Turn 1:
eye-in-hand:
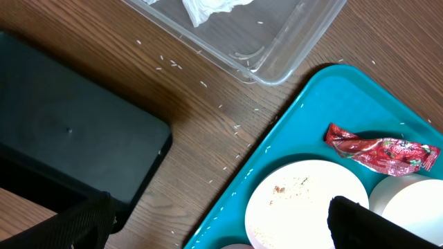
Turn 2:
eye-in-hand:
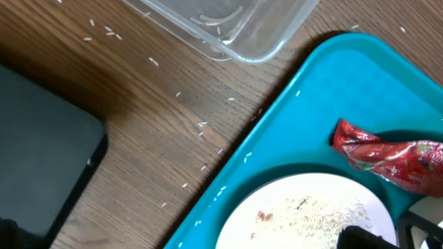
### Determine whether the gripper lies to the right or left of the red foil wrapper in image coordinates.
left

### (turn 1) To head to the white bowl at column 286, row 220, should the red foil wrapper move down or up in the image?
down

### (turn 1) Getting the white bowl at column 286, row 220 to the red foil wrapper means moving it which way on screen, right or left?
right

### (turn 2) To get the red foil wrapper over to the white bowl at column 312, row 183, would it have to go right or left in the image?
left

